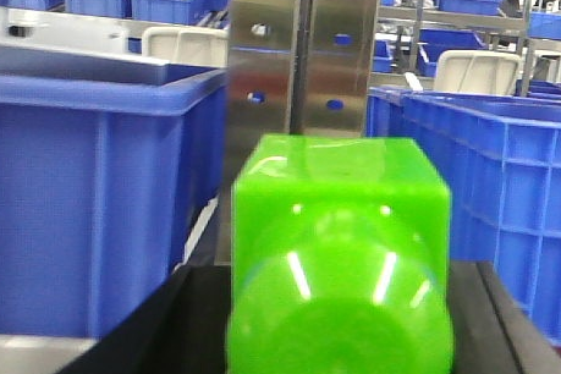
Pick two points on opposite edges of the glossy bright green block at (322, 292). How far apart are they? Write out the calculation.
Real size ≈ 3.0 cm
Endpoints: (231, 292), (445, 292)
Size in the image = 445 − 231 = 214 px
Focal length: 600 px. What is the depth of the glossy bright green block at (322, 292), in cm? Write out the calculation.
Depth = focal length × real size ÷ size in the image = 600 × 3.0 ÷ 214 = 8.4 cm
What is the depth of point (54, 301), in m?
0.375
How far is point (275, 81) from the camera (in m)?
0.448
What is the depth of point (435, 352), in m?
0.078
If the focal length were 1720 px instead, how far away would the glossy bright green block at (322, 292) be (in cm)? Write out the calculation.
Depth = focal length × real size ÷ size in the image = 1720 × 3.0 ÷ 214 = 24.1 cm
